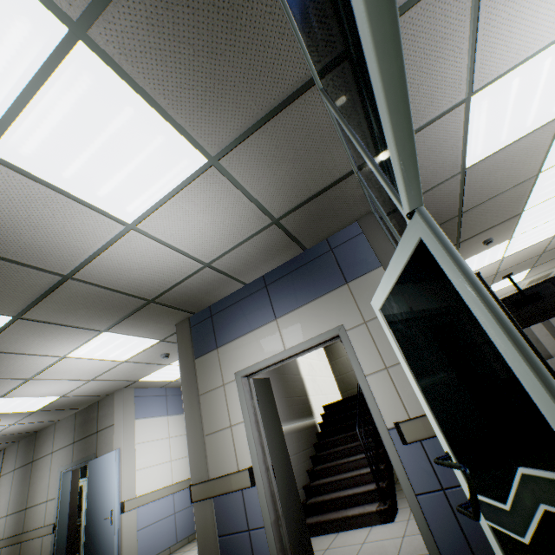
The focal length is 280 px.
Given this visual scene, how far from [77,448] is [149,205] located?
7.22 metres

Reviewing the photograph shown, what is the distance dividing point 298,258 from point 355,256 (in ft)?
2.46

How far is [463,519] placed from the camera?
2.15 meters

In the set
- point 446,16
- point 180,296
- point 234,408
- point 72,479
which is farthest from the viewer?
point 72,479

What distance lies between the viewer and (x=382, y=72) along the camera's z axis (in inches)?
27.1

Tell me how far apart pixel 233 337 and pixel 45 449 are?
732cm

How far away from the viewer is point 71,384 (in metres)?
5.36

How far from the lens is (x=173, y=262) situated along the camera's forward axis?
3.13m

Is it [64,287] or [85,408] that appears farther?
[85,408]

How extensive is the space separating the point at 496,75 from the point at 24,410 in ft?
30.0

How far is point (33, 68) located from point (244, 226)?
6.08ft

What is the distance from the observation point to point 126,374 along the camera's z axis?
5707mm

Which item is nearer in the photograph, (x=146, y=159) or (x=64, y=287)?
(x=146, y=159)

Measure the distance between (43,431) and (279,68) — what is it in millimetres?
10110

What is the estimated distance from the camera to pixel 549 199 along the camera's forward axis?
437 cm

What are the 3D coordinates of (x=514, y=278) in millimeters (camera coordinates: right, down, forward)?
(6694, 37, 7832)

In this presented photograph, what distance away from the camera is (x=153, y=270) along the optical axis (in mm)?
3158

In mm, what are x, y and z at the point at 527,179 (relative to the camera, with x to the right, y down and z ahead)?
(3369, -1314, 3736)

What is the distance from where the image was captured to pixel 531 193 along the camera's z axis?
4070 mm

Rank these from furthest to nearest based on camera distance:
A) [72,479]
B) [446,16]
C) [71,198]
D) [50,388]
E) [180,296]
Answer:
[72,479], [50,388], [180,296], [71,198], [446,16]

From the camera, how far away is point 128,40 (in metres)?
1.48

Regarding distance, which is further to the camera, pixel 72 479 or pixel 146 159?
pixel 72 479

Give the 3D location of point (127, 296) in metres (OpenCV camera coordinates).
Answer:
(-1.86, 0.23, 3.43)
